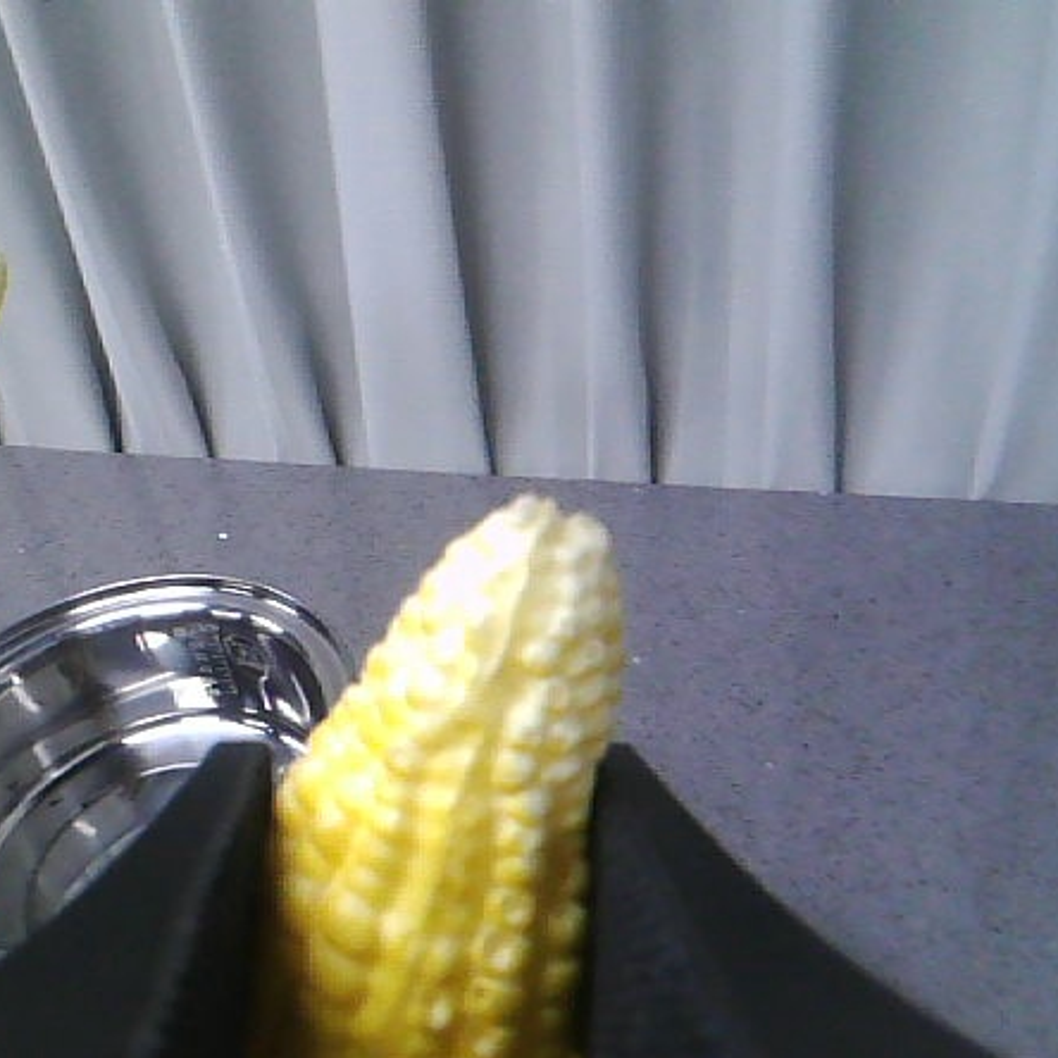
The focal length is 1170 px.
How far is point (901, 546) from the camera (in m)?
0.743
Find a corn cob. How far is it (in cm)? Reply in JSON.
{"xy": [418, 978], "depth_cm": 10.2}
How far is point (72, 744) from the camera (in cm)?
62.0
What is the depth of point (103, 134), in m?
0.822
